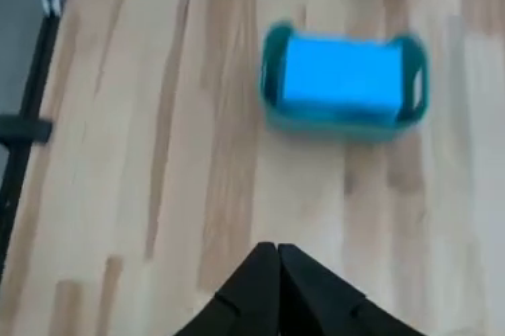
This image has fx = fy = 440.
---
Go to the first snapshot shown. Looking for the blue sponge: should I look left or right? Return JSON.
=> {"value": "right"}
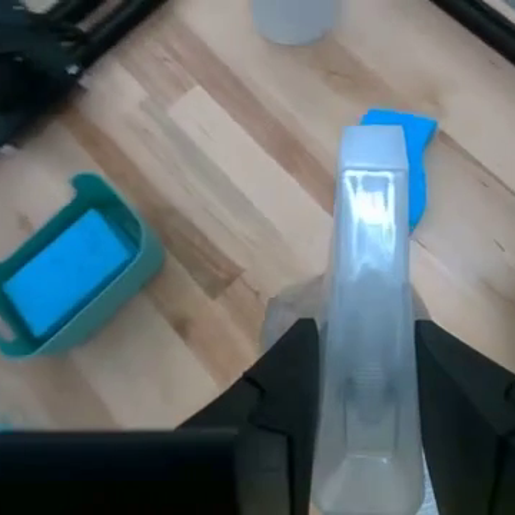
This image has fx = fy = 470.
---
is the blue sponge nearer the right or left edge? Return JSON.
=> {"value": "left"}
